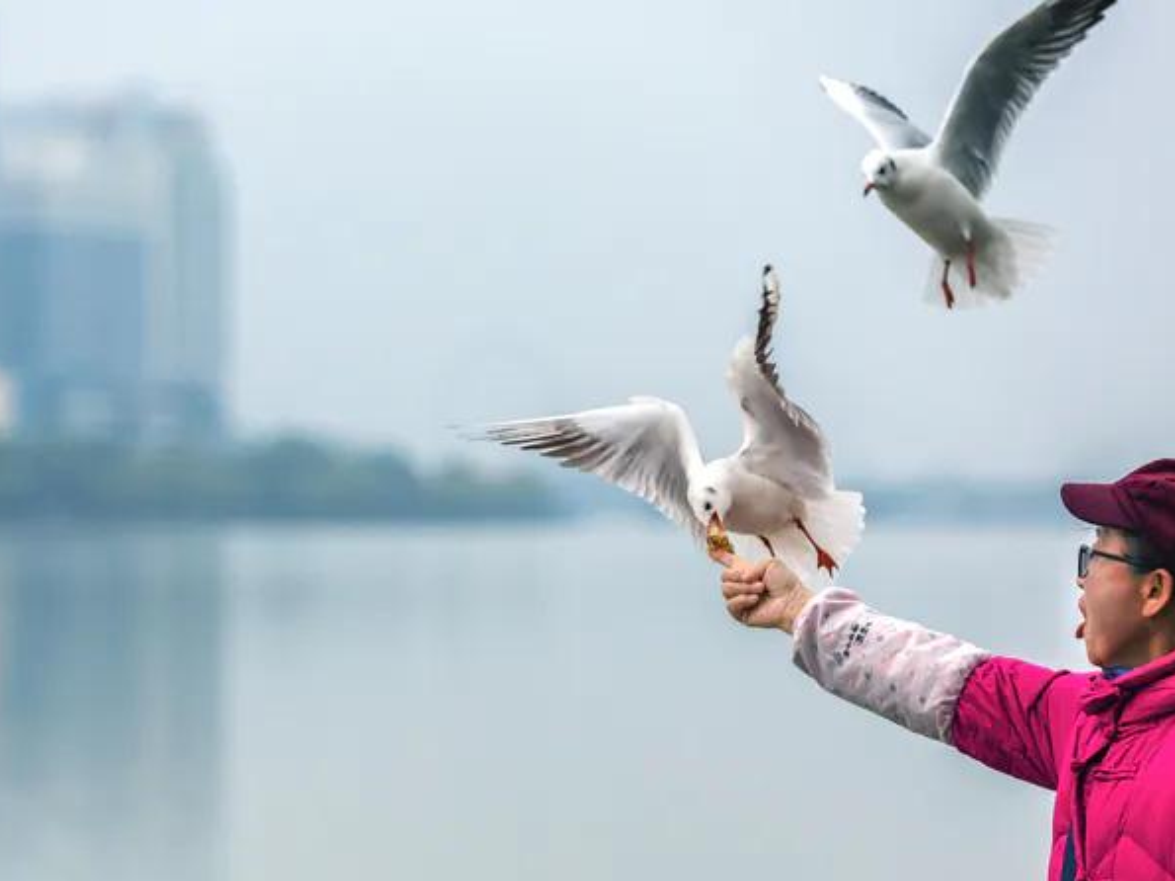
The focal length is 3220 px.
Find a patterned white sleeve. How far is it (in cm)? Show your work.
Location: (883, 662)
Edge pixels: (794, 621), (958, 696)
Apparent size = sqrt((958 - 794)^2 + (696 - 621)^2) = 180 px
Real size ≈ 19.9 cm
Distance = focal length * real size / apparent size = 3220 * 19.9 / 180 = 356.0 cm
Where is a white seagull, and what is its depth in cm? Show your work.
Location: (717, 488)
Edge pixels: (480, 429), (860, 500)
Apparent size = sqrt((860 - 480)^2 + (500 - 429)^2) = 387 px
Real size ≈ 50.4 cm
Distance = focal length * real size / apparent size = 3220 * 50.4 / 387 = 419.3 cm
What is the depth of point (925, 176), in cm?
450.6
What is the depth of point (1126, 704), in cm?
325.6
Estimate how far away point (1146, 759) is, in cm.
321.3
